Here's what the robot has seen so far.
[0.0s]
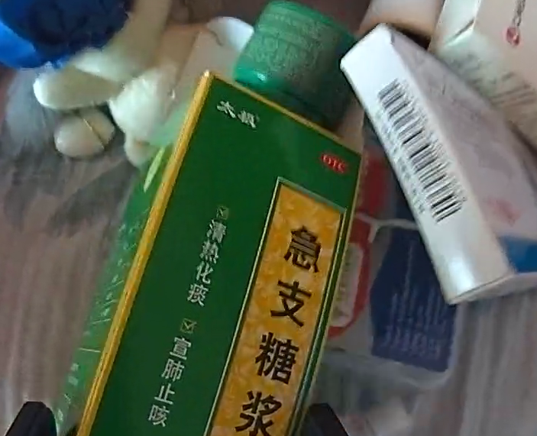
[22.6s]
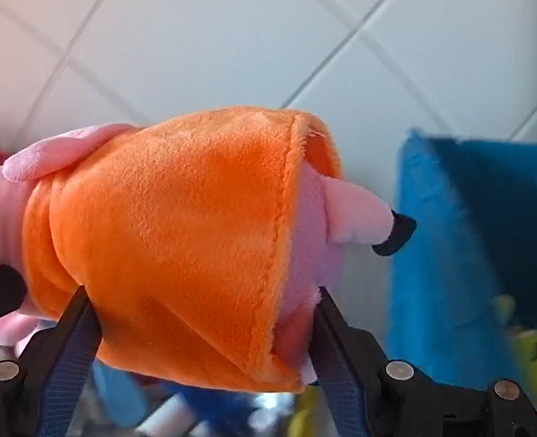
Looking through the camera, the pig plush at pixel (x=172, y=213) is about 0.09 metres away.
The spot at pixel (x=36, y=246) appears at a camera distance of 0.11 metres.
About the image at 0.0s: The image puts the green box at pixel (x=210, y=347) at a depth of 0.10 metres.
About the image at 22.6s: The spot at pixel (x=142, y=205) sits 0.10 metres from the camera.
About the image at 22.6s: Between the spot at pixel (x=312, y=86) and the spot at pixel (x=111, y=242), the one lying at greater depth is the spot at pixel (x=312, y=86).
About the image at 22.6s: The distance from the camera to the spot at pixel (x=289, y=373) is 0.10 metres.
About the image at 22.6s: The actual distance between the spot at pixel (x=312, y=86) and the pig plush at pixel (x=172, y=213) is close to 0.67 metres.
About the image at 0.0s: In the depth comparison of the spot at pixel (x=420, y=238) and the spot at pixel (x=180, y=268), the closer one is the spot at pixel (x=180, y=268).
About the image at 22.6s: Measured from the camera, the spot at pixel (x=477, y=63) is 0.67 metres away.
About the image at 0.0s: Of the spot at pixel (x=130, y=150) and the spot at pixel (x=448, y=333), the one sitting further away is the spot at pixel (x=130, y=150).
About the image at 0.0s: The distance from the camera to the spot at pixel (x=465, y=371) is 0.16 metres.
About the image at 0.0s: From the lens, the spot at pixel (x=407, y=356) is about 0.14 metres away.
